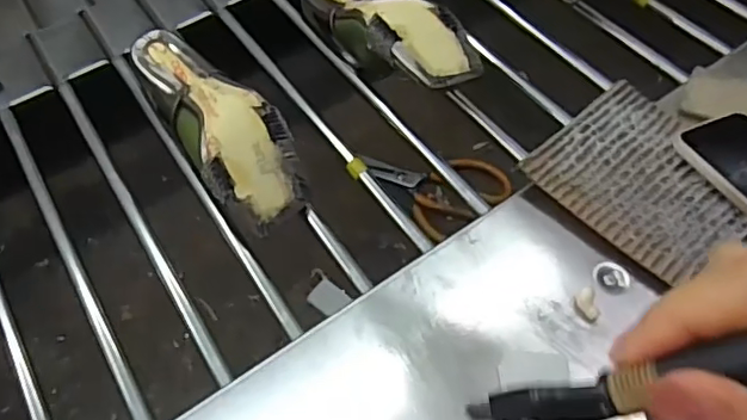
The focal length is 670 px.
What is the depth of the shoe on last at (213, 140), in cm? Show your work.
Edge pixels: (161, 29), (286, 216)
Physical size ≈ 21.0 cm
Size in the image = √((286 − 161)² + (216 − 29)²) = 225 px
Depth = focal length × physical size / size in the image = 670 × 21.0 / 225 = 62.5 cm
